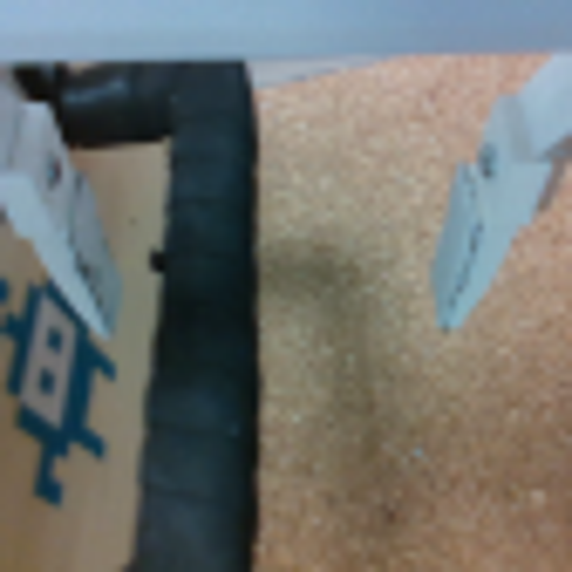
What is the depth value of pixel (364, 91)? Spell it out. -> four hundred forty-two millimetres
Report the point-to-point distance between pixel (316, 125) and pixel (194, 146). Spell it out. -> two hundred twenty-eight millimetres
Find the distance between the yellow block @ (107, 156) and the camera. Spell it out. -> not visible
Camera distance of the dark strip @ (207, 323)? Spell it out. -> one hundred ninety-three millimetres
